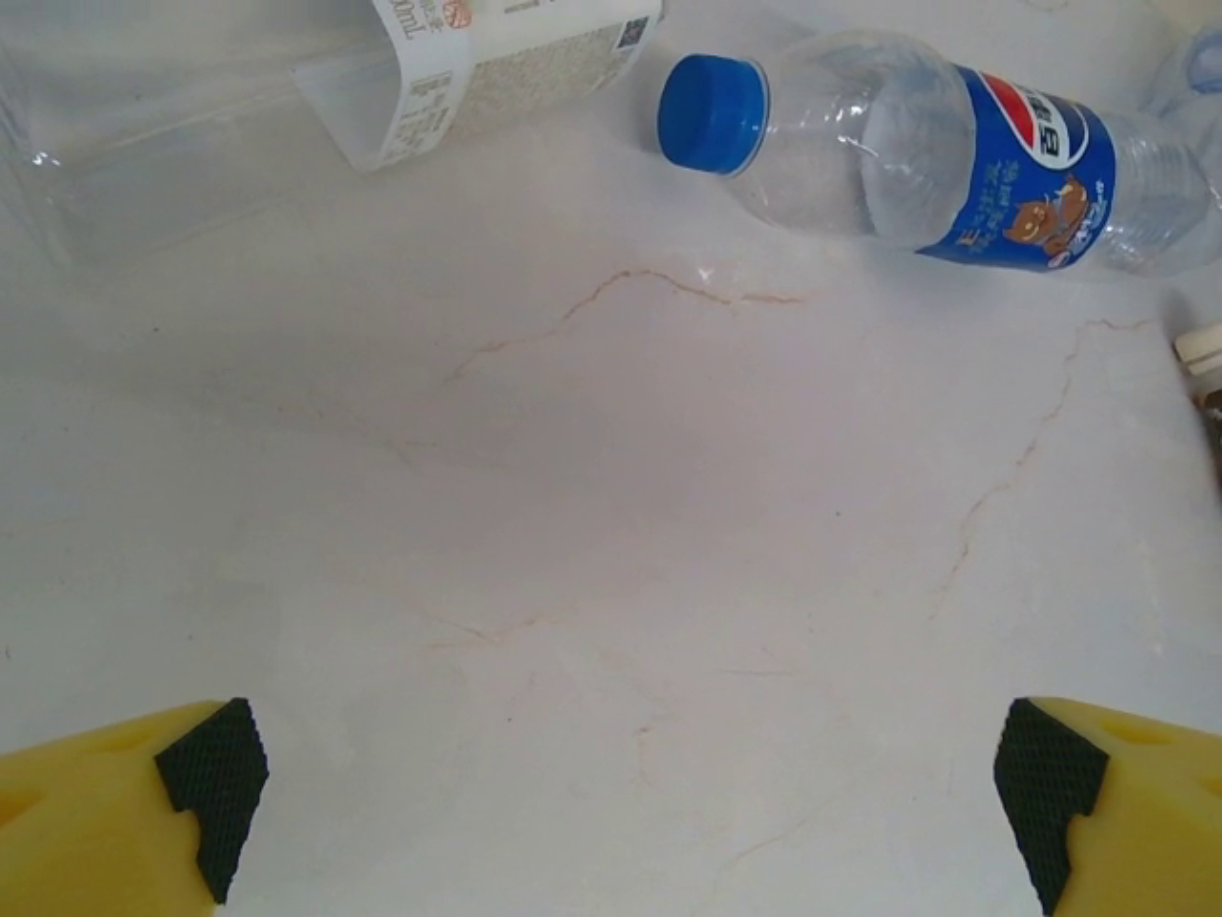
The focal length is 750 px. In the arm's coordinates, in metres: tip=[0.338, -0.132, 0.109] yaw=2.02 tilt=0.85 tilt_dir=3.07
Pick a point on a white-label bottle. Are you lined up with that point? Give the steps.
White-label bottle: pixel (487, 58)
Where the gripper would land if lowered vertically: (426, 704)
Gap right in the picture ≈ -0.007 m (as if seen from straight overhead; perspective puts the point's pixel right of the landing spot)
Gap up in the picture ≈ 0.138 m
Picture right, in the arm's axes = (cos(yaw), sin(yaw)) = (cos(2.02), sin(2.02)) = (-0.434, 0.901)
Picture up, in the arm's axes = (-sin(yaw), cos(yaw)) = (-0.901, -0.434)
Move = gap right × picture right + gap up × picture up = -0.007 × (-0.434, 0.901) + 0.138 × (-0.901, -0.434) = (-0.121, -0.066) m
Target = tip + move = (0.338, -0.132) + (-0.121, -0.066) = (0.217, -0.198) m
Length of the move = √((-0.121)² + (-0.066)²) = 0.138 m
Lined up (within 0.02 m)? 0.138 ≥ 0.02, so no
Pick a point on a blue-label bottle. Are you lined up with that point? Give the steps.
Blue-label bottle: pixel (955, 170)
Where the gripper would land if lowered vertically: (426, 704)
Gap right in the picture ≈ 0.142 m
Gap up in the picture ≈ 0.156 m
Picture right, in the arm's axes = (cos(yaw), sin(yaw)) = (cos(2.02), sin(2.02)) = (-0.434, 0.901)
Picture up, in the arm's axes = (-sin(yaw), cos(yaw)) = (-0.901, -0.434)
Move = gap right × picture right + gap up × picture up = 0.142 × (-0.434, 0.901) + 0.156 × (-0.901, -0.434) = (-0.202, 0.060) m
Target = tip + move = (0.338, -0.132) + (-0.202, 0.060) = (0.136, -0.072) m
Length of the move = √((-0.202)² + 0.060²) = 0.211 m
Lined up (within 0.02 m)? 0.211 ≥ 0.02, so no
